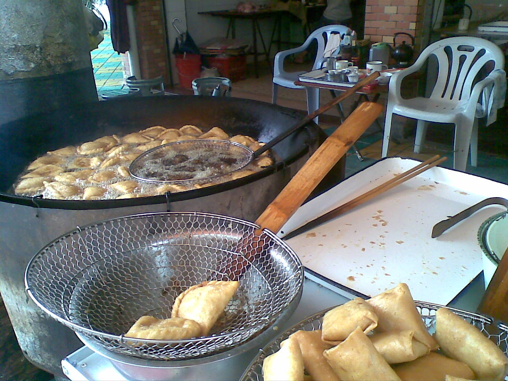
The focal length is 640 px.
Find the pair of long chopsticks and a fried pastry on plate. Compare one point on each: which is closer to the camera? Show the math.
Pair of long chopsticks: at (368, 194), depth ≈ 104.0 cm
Fried pastry on plate: at (163, 328), depth ≈ 81.3 cm
Compare the depths: 81.3 < 104.0
Closer: fried pastry on plate
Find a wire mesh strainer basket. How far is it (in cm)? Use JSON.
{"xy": [157, 275], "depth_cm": 92.3}
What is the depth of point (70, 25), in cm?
145.7
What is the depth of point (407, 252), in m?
0.949
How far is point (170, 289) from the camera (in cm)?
92.2
